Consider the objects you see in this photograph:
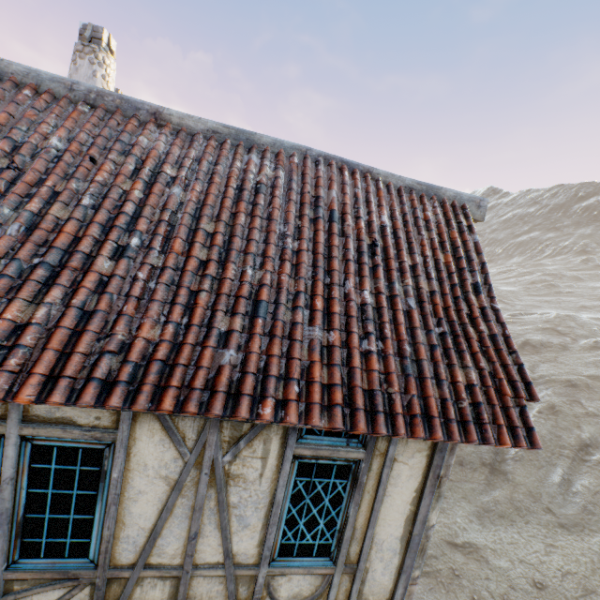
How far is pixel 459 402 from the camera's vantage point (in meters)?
3.18

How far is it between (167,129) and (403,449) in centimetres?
505

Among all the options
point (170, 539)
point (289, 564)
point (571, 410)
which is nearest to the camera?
point (170, 539)

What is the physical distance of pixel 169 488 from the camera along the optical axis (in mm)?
2936

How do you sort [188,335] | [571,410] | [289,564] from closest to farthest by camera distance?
[188,335] → [289,564] → [571,410]

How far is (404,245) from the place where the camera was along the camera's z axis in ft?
14.1

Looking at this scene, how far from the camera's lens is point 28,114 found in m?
3.55

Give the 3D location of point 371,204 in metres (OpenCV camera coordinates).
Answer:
(1.06, -1.41, 4.45)

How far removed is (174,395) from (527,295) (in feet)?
194

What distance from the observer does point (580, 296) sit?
149 ft

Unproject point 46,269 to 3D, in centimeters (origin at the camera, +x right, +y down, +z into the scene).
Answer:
(-230, -28, 272)

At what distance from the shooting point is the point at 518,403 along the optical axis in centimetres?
339

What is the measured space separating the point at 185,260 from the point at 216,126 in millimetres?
2349

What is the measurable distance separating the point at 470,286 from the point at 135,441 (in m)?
4.40

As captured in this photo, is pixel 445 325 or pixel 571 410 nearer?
pixel 445 325

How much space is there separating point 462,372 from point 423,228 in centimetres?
226

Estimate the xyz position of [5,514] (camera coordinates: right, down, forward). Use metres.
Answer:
(-2.60, 1.89, 2.65)

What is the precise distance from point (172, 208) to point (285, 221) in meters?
1.34

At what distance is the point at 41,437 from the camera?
2643mm

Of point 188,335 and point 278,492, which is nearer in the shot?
point 188,335

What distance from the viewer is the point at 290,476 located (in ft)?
10.4

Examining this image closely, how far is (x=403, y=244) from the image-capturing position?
4.25 m

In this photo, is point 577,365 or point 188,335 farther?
point 577,365
